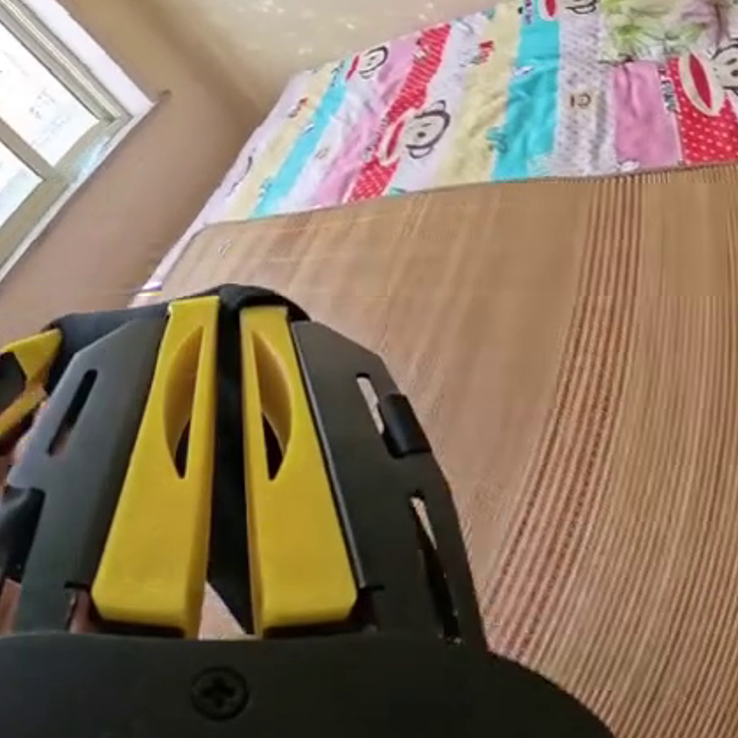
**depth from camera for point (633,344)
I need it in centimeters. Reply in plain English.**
The distance between the lens and point (633,344) is 56.2 centimeters.

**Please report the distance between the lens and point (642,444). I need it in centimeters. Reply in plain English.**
From where the picture was taken, point (642,444) is about 50.2 centimeters away.

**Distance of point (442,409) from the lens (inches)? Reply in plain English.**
Point (442,409) is at a depth of 25.2 inches.

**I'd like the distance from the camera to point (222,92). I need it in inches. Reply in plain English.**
Seen from the camera, point (222,92) lies at a depth of 72.0 inches.

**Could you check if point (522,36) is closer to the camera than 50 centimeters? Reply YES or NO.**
NO

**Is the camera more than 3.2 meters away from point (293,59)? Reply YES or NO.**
NO

